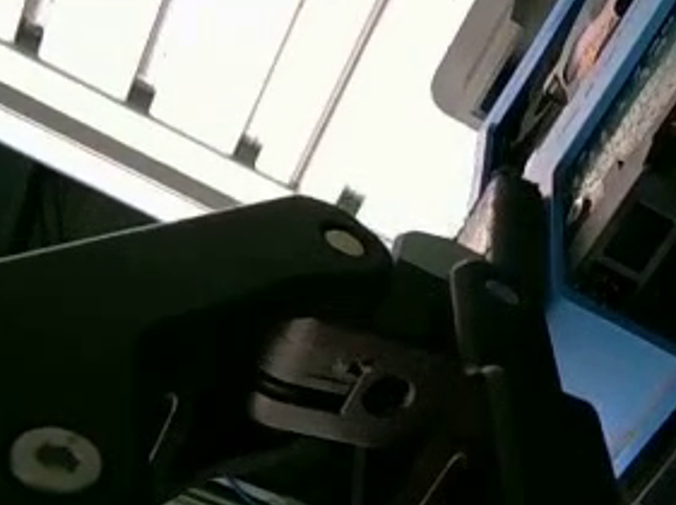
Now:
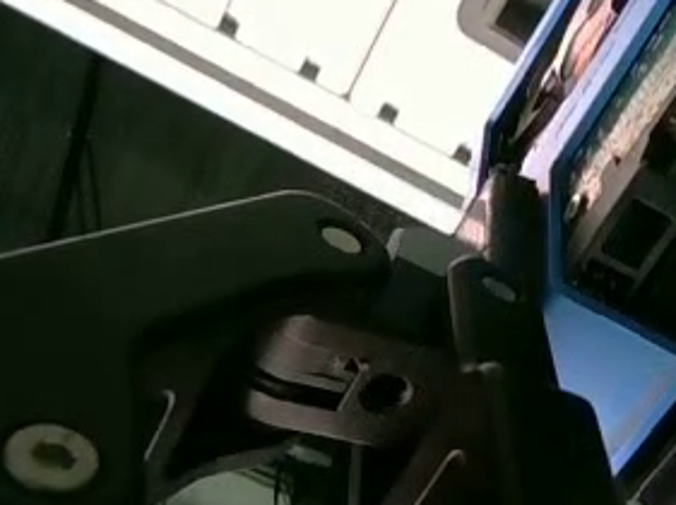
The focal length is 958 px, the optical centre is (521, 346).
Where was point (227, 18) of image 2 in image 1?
[139, 86]
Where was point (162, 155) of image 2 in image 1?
hidden
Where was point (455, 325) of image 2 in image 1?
on the gripper
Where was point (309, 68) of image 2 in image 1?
[246, 148]
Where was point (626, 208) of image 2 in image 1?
moved
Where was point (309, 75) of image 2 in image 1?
[246, 157]
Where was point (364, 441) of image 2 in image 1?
on the gripper
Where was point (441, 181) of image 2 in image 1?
hidden
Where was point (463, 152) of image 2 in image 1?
hidden
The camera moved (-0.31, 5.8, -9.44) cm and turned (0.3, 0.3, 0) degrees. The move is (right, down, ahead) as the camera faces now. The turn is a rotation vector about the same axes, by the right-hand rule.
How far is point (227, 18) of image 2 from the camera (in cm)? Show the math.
Match in image 1: (139, 86)
Lens distortion: small
Without the rotation = (139, 86) rotated by (-0.3, -0.3, 0) degrees = (134, 91)
Parallax in x = 134 - 227 = -93 px
Pixels from centre = 134 - 521 = -387 px
Depth = (focal length · move right - pixels from centre · move ahead) / parallax = (958 · (-0.31) - (-387) · (-9.44)) / (-93) = (-296.98 - 3653.28) / (-93) = -3950.26 / (-93) = 42.5 cm
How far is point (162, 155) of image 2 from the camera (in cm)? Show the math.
Match in image 1: hidden, so can't triangulate
Estimated depth ≈ 130.2 cm
